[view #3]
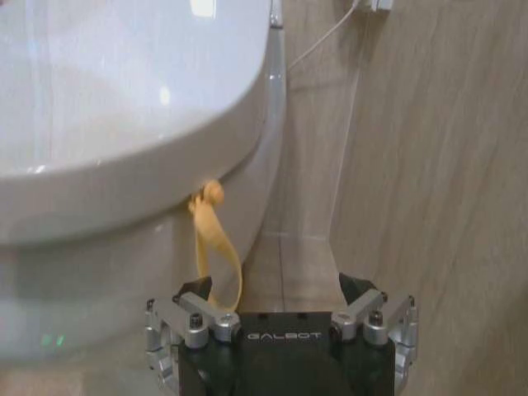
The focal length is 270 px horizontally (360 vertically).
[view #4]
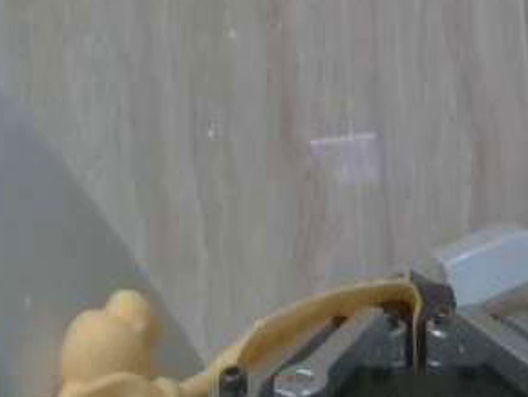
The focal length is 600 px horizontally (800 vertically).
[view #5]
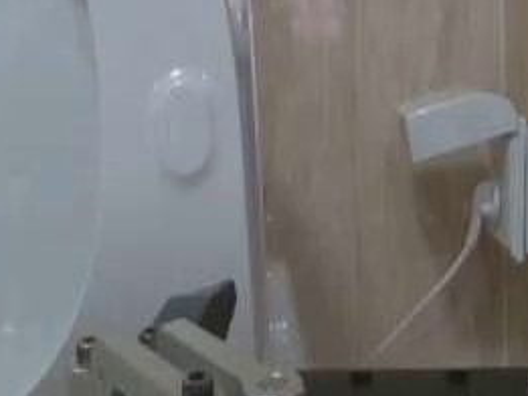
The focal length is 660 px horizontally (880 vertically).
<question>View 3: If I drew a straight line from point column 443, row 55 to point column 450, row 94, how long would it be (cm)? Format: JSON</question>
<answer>{"result_cm": 6.6}</answer>
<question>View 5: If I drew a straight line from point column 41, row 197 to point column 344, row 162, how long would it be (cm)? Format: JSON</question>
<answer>{"result_cm": 36.4}</answer>
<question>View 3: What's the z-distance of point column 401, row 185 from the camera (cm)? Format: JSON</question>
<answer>{"result_cm": 57.4}</answer>
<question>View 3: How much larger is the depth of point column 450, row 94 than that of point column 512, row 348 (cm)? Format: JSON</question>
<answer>{"result_cm": 14.2}</answer>
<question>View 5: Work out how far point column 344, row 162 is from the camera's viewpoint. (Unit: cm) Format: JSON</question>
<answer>{"result_cm": 75.1}</answer>
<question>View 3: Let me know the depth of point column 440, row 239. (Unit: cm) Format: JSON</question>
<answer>{"result_cm": 44.3}</answer>
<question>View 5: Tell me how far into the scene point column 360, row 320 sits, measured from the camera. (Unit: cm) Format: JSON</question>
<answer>{"result_cm": 75.6}</answer>
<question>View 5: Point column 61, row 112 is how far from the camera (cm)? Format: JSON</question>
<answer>{"result_cm": 48.3}</answer>
